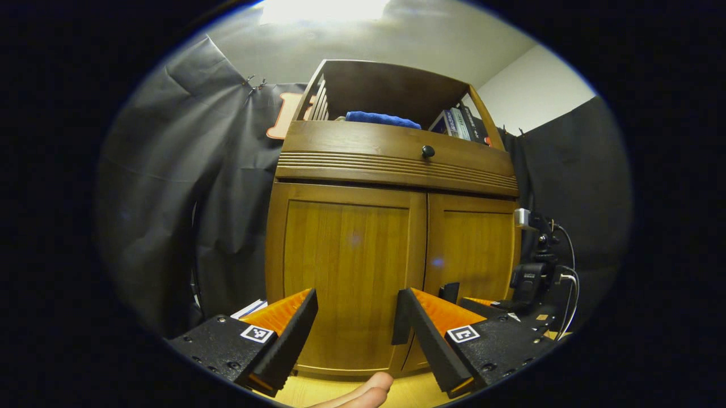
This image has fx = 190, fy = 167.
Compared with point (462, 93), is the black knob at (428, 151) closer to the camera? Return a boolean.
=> true
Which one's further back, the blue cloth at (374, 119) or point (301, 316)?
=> The blue cloth at (374, 119) is deeper.
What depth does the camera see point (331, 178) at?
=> It's roughly 29.7 centimeters from the lens.
